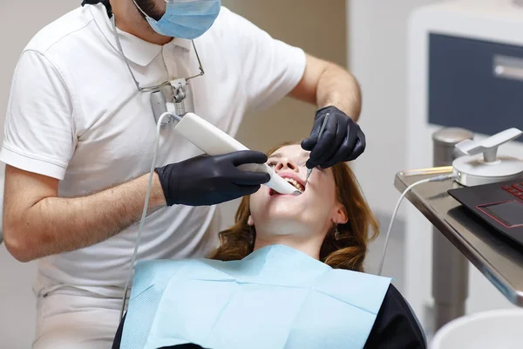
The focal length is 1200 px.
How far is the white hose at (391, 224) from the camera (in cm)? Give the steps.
Endpoints: (456, 174), (377, 274)
Real size ≈ 18.2 cm
Size in the image = √((456 − 377)² + (274 − 174)²) = 127 px
Distance = focal length × real size / size in the image = 1200 × 18.2 / 127 = 172.0 cm
